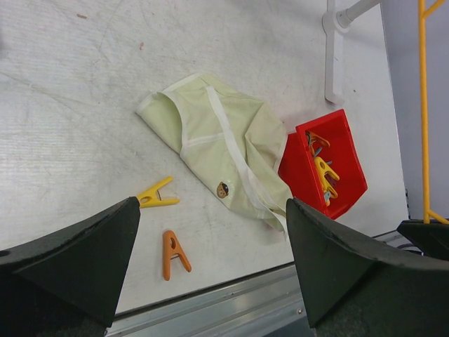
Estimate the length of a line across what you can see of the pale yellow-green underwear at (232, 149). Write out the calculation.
Physical size ~ 15.1 cm
Endpoints: (200, 180), (272, 112)
Size in the image = sqrt((272 - 200)**2 + (180 - 112)**2) = 99 px
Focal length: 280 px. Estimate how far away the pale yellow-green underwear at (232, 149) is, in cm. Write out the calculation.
Distance = focal length * physical size / size in the image = 280 * 15.1 / 99 = 42.7 cm
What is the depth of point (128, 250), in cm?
13.0
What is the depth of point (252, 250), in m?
0.416
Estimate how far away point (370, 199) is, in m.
0.598
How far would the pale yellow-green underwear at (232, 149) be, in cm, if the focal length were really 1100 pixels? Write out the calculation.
Distance = focal length * physical size / size in the image = 1100 * 15.1 / 99 = 167.8 cm
